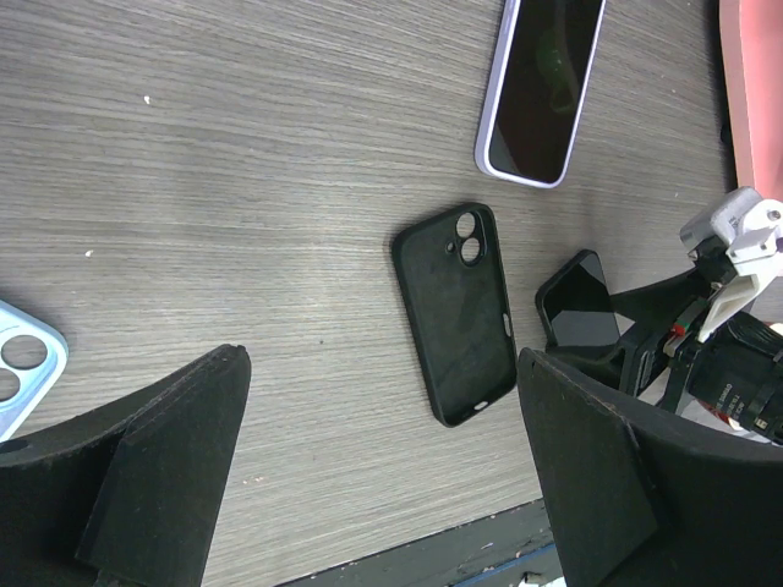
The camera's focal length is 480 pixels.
- What's the approach-axis offset to the black phone case seen at column 455, row 299 from the fingertips? Report lengths in millimeters. No need to be exact. Don't use digits.
- one hundred twenty-four millimetres
- In which lateral direction, left or right, does the black phone case seen at column 455, row 299 sit relative to the gripper?
- right
